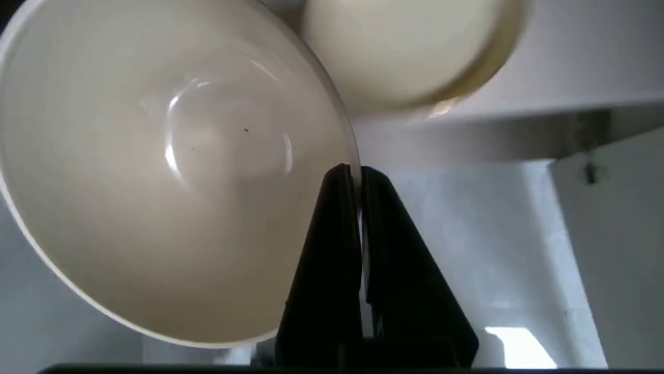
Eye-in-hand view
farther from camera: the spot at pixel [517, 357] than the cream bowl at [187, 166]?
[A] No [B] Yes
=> [B] Yes
